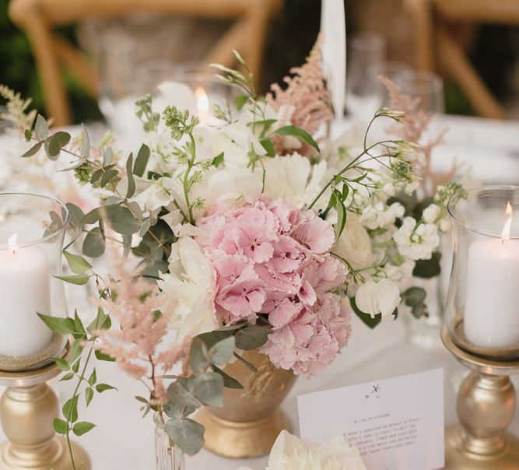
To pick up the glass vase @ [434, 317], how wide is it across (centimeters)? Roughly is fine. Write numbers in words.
four centimetres

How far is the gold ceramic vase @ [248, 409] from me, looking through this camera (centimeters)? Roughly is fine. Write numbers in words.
one hundred seven centimetres

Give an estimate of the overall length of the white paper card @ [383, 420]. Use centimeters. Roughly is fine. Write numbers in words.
thirteen centimetres

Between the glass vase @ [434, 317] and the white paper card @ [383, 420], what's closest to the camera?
the white paper card

